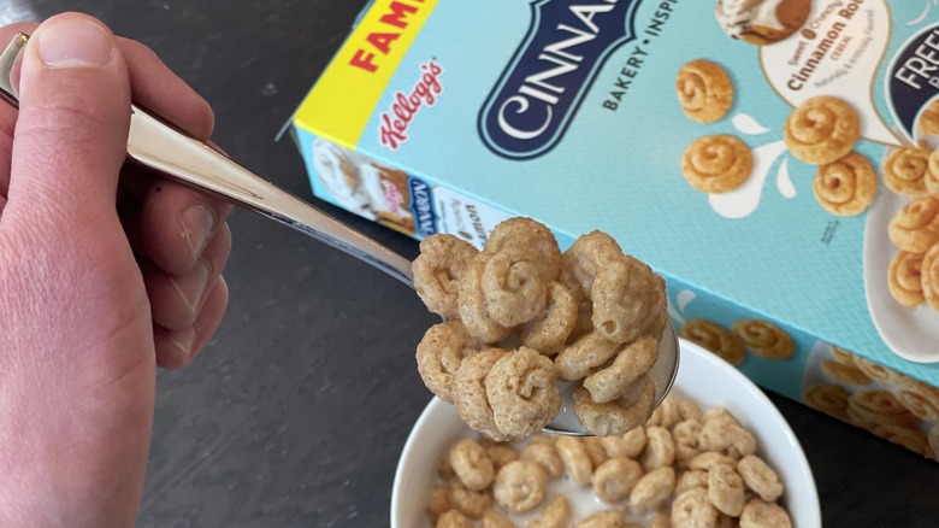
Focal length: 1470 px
Relative to the camera, the spoon handle at (x=248, y=189) sits at a depth of 0.355 metres.
The actual distance between the spot at (x=370, y=95) and the swirl-shaped cereal piece at (x=629, y=301) is close to 0.164 metres.
How much farther the spot at (x=370, y=95) is than the swirl-shaped cereal piece at (x=629, y=301) from the camera: 0.137 metres.
The estimated depth of the spot at (x=461, y=373) from the camera is 0.327 metres.
The spot at (x=13, y=400) sits 0.311 metres from the camera.
The camera sees the spot at (x=914, y=364) at a depth of 0.397 metres.
